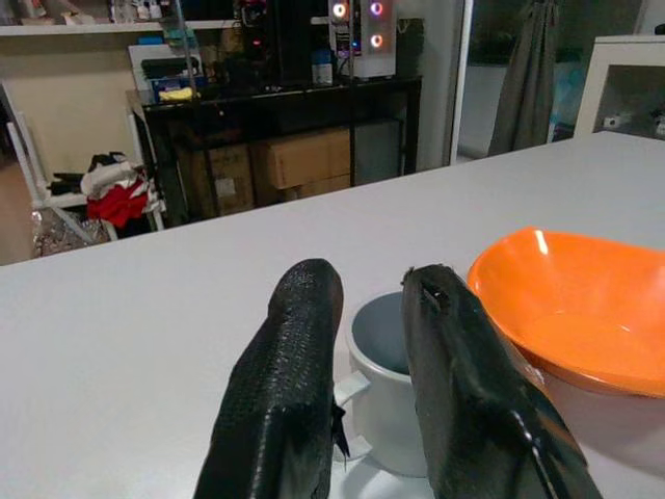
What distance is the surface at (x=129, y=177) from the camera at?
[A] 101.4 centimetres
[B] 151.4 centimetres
B
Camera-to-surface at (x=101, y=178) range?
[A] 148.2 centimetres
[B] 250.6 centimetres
A
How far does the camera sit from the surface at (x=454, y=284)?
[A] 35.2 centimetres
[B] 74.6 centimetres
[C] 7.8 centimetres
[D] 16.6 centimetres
C
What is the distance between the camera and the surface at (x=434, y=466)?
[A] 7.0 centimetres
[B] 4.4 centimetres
A
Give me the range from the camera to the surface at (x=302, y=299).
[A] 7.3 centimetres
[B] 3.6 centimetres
A
